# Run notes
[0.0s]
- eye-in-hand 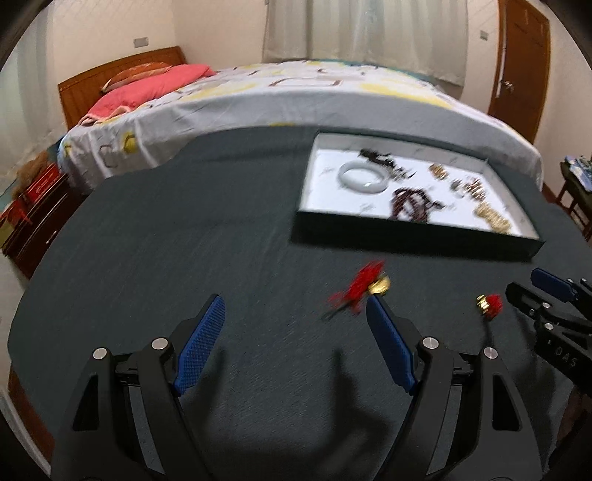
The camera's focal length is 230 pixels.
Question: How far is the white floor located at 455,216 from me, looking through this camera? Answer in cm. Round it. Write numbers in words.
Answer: twenty-four centimetres

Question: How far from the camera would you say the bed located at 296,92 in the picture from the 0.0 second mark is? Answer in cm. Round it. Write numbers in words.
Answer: forty-seven centimetres

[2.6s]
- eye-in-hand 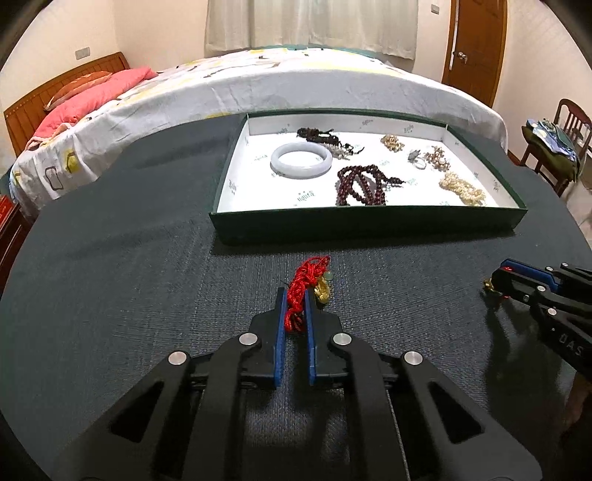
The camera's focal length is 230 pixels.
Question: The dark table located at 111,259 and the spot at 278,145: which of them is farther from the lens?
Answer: the spot at 278,145

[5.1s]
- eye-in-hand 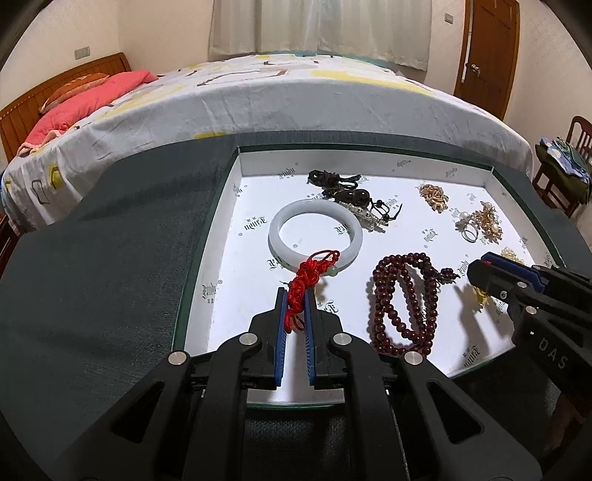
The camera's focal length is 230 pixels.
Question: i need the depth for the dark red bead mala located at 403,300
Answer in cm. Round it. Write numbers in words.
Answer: thirteen centimetres

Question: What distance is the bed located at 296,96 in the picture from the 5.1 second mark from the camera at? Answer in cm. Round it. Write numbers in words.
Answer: thirty-three centimetres

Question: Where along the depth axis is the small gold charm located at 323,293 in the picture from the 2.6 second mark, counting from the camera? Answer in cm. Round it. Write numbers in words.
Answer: thirteen centimetres

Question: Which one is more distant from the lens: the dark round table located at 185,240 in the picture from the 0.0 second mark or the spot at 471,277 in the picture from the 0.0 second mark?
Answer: the dark round table located at 185,240 in the picture from the 0.0 second mark

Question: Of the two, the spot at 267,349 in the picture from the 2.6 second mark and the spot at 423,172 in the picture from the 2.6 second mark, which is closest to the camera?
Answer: the spot at 267,349 in the picture from the 2.6 second mark

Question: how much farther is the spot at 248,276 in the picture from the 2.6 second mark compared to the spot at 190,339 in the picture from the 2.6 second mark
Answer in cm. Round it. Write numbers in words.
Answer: three centimetres

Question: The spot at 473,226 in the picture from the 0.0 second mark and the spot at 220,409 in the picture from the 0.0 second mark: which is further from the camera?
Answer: the spot at 473,226 in the picture from the 0.0 second mark

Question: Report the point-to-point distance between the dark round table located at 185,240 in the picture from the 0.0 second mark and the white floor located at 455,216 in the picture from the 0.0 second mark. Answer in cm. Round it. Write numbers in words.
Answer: thirty-two centimetres

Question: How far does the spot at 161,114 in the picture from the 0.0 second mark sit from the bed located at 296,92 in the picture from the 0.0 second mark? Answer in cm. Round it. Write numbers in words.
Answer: forty-two centimetres

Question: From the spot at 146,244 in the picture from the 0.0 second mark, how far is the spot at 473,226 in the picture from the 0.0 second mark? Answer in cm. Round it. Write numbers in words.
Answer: forty centimetres

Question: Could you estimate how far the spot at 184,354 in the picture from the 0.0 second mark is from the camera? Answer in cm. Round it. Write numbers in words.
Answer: seven centimetres

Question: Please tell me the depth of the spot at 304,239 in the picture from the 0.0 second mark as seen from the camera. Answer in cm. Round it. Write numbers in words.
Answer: twenty-two centimetres

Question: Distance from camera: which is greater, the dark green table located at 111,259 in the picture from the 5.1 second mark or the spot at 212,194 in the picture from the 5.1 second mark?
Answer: the spot at 212,194 in the picture from the 5.1 second mark

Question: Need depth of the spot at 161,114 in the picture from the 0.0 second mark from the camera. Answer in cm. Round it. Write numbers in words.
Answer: fifty-three centimetres

